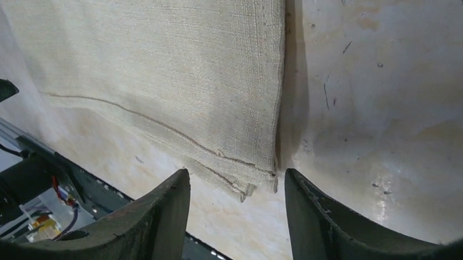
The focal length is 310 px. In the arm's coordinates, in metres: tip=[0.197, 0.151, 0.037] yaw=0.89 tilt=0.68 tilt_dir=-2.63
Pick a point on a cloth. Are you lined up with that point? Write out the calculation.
Cloth: at (150, 33)
Spot straight below the gripper: (260, 152)
Error right in the picture ~ -0.076 m
Error up in the picture ~ 0.046 m
Picture right, in the arm's axes = (cos(yaw), sin(yaw)) = (cos(0.89), sin(0.89)) = (0.629, 0.777)
Picture up, in the arm's axes = (-sin(yaw), cos(yaw)) = (-0.777, 0.629)
Move = error right * picture right + error up * picture up = -0.076 * (0.629, 0.777) + 0.046 * (-0.777, 0.629) = (-0.084, -0.030) m
Target = tip + move = (0.197, 0.151) + (-0.084, -0.030) = (0.113, 0.121) m
Distance to move = sqrt((-0.084)**2 + (-0.030)**2) = 0.089 m
Lined up (within 0.02 m)? 0.089 >= 0.02, so no
